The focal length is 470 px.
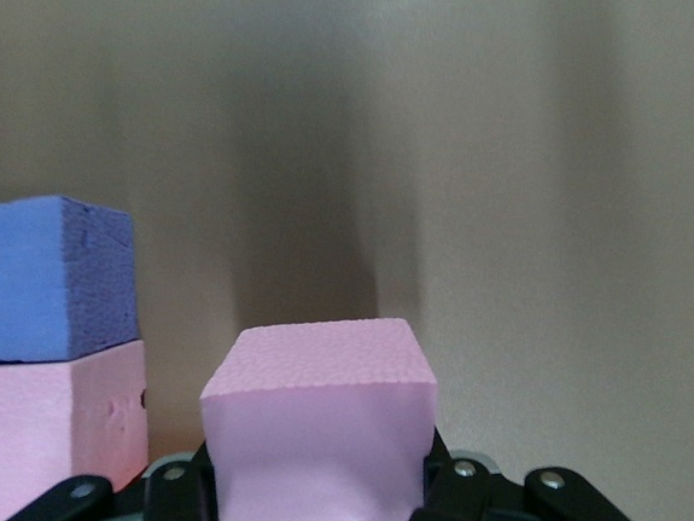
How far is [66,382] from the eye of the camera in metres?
0.169

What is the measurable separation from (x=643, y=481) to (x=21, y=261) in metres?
0.291

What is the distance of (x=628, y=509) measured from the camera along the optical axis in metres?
0.226

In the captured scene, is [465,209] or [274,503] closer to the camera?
[274,503]

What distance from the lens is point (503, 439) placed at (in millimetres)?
228

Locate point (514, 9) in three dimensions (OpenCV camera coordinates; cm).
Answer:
(8.6, -12.9, 23.3)

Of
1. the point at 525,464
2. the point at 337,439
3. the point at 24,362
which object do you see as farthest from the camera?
the point at 525,464

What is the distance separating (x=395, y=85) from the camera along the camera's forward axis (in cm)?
23.3

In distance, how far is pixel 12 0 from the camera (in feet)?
0.777

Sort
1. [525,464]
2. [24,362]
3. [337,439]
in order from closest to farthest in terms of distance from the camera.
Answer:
[337,439] < [24,362] < [525,464]

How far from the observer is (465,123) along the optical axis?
23.2 centimetres

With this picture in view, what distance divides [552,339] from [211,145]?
195 mm

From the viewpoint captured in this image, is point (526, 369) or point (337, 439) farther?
point (526, 369)

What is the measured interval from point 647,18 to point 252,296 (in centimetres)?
24.6

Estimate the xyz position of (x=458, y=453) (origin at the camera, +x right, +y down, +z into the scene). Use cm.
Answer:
(3.0, 5.2, 12.7)

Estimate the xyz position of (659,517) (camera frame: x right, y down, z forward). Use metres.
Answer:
(0.153, 0.126, 0.226)

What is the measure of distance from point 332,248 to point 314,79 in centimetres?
8.6

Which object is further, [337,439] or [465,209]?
[465,209]

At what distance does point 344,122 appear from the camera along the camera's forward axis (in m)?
0.233

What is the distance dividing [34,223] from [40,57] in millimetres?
117

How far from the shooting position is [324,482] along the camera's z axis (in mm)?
119

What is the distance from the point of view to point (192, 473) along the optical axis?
11.5cm

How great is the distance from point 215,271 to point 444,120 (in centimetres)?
13.7
